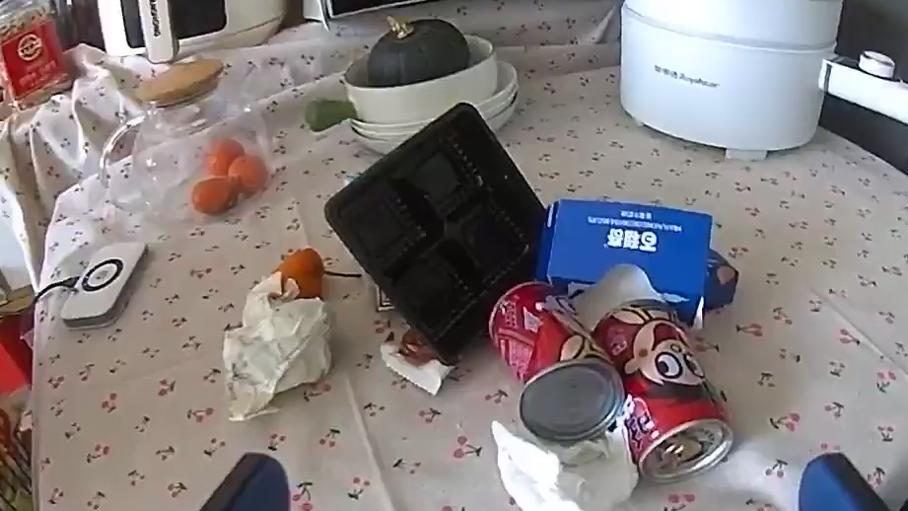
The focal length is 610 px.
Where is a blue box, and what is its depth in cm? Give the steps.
Location: (587, 236)
Edge pixels: (542, 241), (708, 270)
Apparent size = √((708 − 542)² + (270 − 241)²) = 169 px
Physical size ≈ 9.8 cm
Depth = focal length × physical size ÷ apparent size = 610 × 9.8 ÷ 169 = 35.4 cm
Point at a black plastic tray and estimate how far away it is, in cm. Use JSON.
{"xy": [445, 222], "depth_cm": 35.0}
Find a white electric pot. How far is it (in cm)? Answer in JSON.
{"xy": [729, 31], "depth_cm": 47.6}
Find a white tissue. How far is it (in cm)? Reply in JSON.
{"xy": [274, 351], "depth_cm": 31.1}
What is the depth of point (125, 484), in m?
0.279
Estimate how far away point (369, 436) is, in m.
0.318
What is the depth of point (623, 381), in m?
0.297
